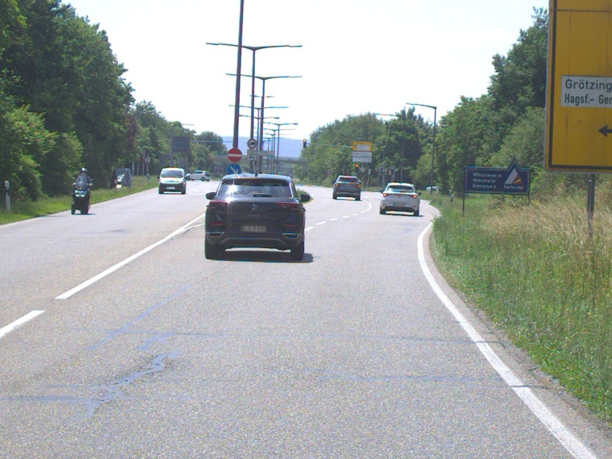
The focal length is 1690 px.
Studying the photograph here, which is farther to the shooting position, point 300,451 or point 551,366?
point 551,366

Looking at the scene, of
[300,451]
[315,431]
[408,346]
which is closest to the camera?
[300,451]

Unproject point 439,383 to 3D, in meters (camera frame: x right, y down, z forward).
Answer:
(1.00, 1.15, 12.66)

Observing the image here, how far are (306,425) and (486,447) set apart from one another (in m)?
1.27

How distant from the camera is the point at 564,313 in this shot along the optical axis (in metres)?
18.1

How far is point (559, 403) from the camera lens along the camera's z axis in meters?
11.6

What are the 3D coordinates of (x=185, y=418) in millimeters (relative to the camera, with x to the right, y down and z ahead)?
(-750, 1165, 10517)

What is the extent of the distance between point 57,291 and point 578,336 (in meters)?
7.94

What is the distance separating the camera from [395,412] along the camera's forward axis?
36.0ft

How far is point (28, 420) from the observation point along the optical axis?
33.6 ft

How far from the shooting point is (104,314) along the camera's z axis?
17962 millimetres

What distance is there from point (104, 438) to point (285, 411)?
5.31 ft

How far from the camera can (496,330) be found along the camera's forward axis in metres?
17.1

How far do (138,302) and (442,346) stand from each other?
5.24m

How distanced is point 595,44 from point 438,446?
683 inches

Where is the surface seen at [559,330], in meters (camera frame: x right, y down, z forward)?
(2.32, 0.92, 15.50)

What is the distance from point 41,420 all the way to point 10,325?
21.0 feet

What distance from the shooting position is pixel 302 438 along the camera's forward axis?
390 inches

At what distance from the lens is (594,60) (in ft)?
85.9

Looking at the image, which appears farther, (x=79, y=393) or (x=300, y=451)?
(x=79, y=393)

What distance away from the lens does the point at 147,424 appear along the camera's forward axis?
409 inches

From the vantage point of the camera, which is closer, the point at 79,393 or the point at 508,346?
the point at 79,393

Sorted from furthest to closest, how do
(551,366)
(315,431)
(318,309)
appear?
(318,309) → (551,366) → (315,431)
